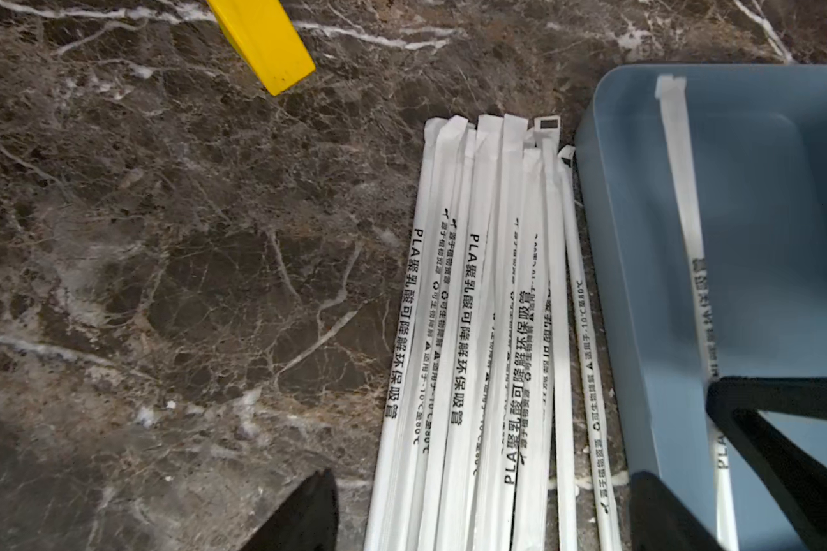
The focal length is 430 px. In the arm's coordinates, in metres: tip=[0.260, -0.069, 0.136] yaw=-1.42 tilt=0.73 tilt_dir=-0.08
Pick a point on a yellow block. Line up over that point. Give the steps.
Yellow block: at (242, 0)
Where the gripper would land: (422, 420)
Error right in the picture ≈ -0.095 m
Error up in the picture ≈ 0.187 m
Picture right, in the arm's axes = (cos(yaw), sin(yaw)) = (cos(-1.42), sin(-1.42)) = (0.150, -0.989)
Picture up, in the arm's axes = (-sin(yaw), cos(yaw)) = (0.989, 0.150)
Move = error right * picture right + error up * picture up = -0.095 * (0.150, -0.989) + 0.187 * (0.989, 0.150) = (0.171, 0.122) m
Target = tip + move = (0.260, -0.069) + (0.171, 0.122) = (0.431, 0.053) m
Distance to move = sqrt(0.171^2 + 0.122^2) = 0.210 m
Lined up already (within 0.02 m)? 0.210 >= 0.02, so no
